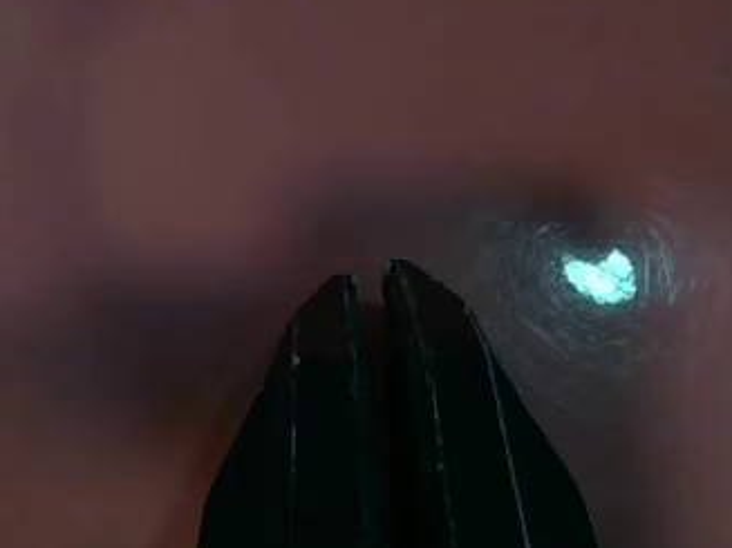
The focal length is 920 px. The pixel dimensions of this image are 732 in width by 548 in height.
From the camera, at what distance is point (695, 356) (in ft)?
0.371

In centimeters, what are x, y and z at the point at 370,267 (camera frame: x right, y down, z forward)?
(0.1, -0.1, 11.3)

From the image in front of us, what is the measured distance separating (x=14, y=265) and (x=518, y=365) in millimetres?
60

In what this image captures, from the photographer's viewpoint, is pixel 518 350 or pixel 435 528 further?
pixel 518 350

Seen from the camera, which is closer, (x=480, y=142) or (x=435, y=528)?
(x=435, y=528)

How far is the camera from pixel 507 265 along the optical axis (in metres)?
0.116

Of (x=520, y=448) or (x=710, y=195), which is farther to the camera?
(x=710, y=195)

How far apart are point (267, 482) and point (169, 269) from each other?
0.042 meters

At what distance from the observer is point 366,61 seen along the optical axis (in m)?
0.124

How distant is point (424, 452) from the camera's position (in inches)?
3.02

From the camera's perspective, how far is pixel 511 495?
7.5 cm

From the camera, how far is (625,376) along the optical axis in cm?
11.2

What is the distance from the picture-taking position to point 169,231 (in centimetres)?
11.1

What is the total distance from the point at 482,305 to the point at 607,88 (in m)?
0.037

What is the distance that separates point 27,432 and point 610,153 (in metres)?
0.080

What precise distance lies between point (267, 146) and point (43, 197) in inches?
1.14

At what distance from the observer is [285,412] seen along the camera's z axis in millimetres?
81

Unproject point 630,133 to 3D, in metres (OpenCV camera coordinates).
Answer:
(0.035, -0.019, 0.123)

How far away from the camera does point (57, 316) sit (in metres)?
0.102

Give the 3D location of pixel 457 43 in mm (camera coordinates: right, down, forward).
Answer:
(13, -32, 127)

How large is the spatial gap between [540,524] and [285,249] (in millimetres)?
50
